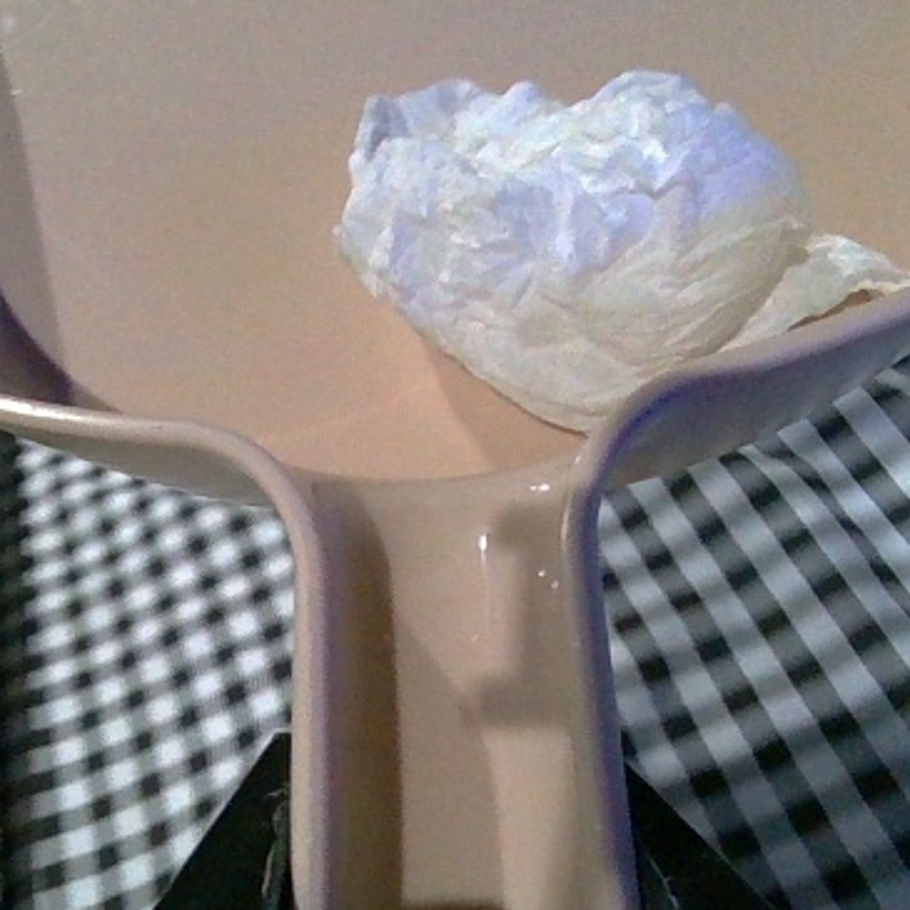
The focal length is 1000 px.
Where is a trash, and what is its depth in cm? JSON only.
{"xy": [577, 225], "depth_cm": 13.8}
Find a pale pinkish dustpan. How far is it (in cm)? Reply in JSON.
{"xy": [155, 173], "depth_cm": 20.2}
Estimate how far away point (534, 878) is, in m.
0.086
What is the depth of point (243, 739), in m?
0.355
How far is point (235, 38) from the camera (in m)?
0.207
